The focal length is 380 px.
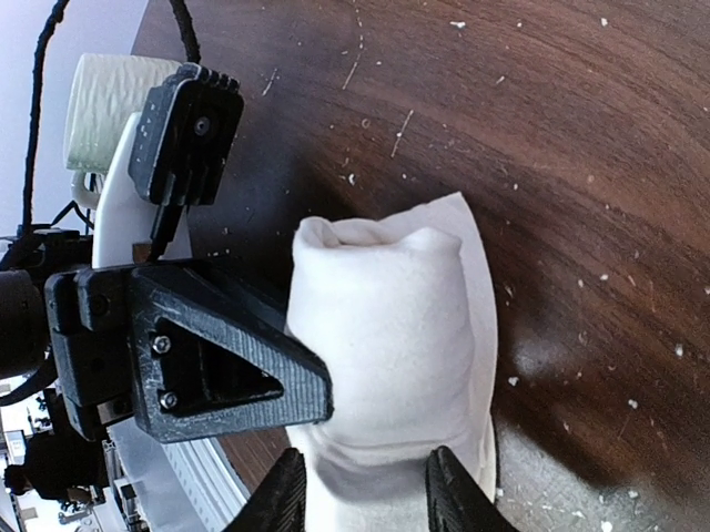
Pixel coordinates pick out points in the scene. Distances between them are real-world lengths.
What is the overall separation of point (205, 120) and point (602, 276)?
0.145 metres

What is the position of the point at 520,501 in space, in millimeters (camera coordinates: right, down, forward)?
(54, 79, 101)

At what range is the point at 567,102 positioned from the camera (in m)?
0.088

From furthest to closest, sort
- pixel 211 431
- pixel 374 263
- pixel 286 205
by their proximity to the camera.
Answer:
1. pixel 286 205
2. pixel 211 431
3. pixel 374 263

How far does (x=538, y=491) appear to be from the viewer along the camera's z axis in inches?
3.82

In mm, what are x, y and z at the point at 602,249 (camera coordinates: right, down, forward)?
(64, -4, 86)

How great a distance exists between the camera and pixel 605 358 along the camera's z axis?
8.6cm

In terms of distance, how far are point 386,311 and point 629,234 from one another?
67mm

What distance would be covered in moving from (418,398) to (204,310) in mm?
67

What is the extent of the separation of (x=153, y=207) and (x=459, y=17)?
14.0 centimetres

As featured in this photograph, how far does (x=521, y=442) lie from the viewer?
4.00 inches

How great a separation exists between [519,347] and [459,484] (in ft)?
0.157

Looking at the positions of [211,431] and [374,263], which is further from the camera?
[211,431]

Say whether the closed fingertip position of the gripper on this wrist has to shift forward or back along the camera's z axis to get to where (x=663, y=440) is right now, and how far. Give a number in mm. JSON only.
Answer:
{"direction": "back", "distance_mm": 20}

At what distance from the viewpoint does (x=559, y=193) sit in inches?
3.66

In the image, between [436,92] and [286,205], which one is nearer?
[436,92]

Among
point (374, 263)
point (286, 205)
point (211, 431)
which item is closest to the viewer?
point (374, 263)

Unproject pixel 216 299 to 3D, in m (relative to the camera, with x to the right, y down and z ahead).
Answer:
(-0.046, 0.012, 0.115)

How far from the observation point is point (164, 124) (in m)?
0.116

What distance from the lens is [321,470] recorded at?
98 millimetres

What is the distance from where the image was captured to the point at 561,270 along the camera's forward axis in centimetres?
9.4

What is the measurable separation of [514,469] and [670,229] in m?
0.086

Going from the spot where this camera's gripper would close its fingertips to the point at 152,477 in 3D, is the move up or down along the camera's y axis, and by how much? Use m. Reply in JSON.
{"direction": "down", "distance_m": 0.240}

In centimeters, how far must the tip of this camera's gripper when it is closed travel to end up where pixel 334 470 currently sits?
1.1

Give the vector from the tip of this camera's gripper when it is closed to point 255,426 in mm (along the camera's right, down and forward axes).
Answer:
(-34, -5, 14)

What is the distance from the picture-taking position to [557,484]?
0.305ft
